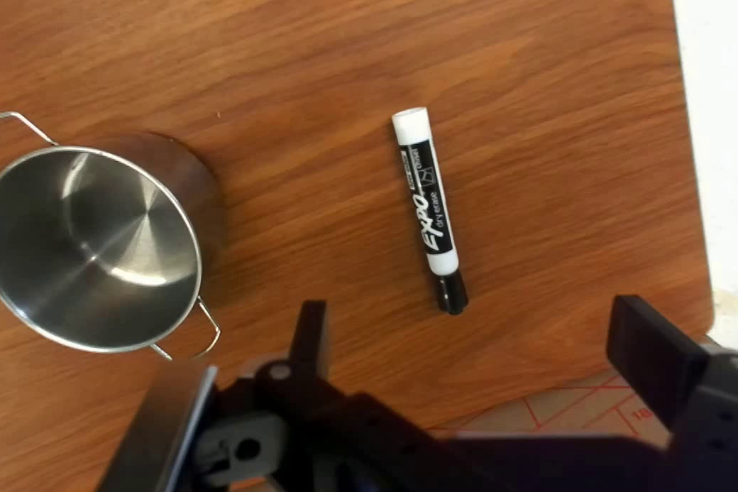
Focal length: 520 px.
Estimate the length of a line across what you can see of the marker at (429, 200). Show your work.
Physical span ≈ 12.4 cm
Endpoints: (407, 109), (457, 314)
Apparent span = sqrt((457 - 407)^2 + (314 - 109)^2) = 211 px
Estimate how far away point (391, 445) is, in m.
0.084
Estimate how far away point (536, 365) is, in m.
0.345
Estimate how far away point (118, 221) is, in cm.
29.3
